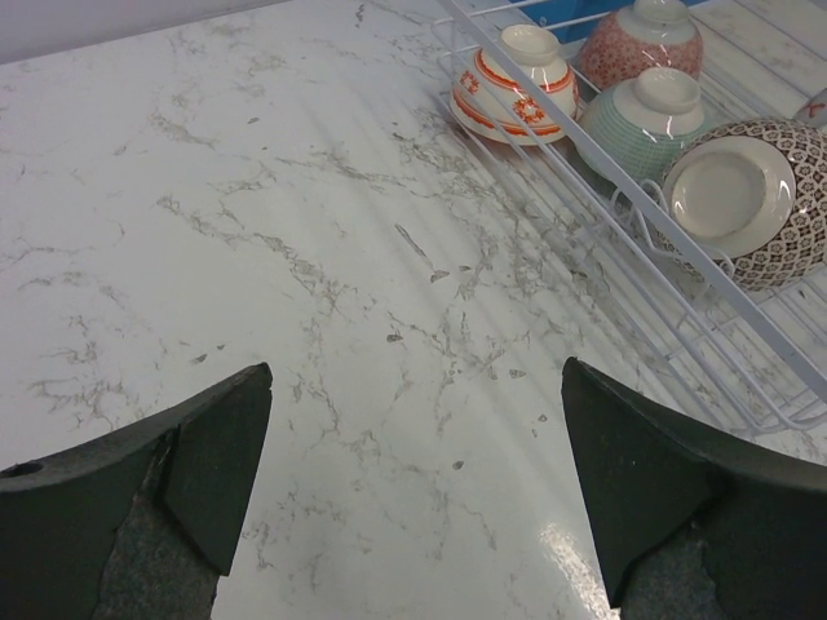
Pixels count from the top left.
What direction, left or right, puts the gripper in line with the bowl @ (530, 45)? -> right
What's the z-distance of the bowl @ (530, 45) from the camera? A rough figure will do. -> roughly 0.40 m
